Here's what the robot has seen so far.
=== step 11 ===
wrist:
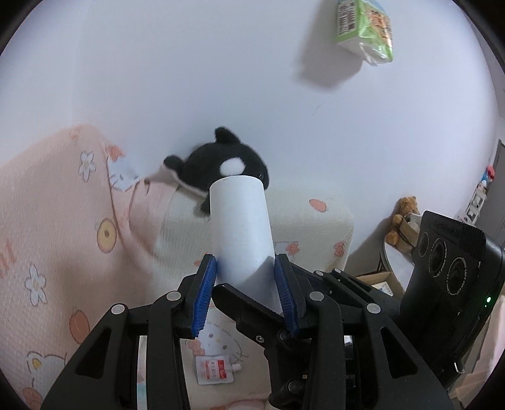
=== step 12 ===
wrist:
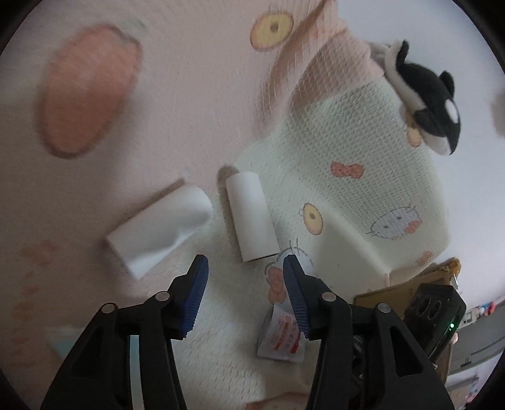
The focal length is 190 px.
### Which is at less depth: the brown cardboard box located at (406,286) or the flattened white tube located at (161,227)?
The flattened white tube.

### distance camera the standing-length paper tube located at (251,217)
Roughly 0.219 metres.

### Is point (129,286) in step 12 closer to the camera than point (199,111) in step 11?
Yep.

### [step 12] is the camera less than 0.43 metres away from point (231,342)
Yep.

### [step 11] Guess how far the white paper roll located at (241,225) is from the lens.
Roughly 0.126 metres.

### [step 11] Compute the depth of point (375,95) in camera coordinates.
Roughly 0.419 metres.

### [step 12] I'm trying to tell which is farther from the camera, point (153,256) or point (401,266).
Point (401,266).

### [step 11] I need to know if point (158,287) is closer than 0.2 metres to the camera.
Nope.

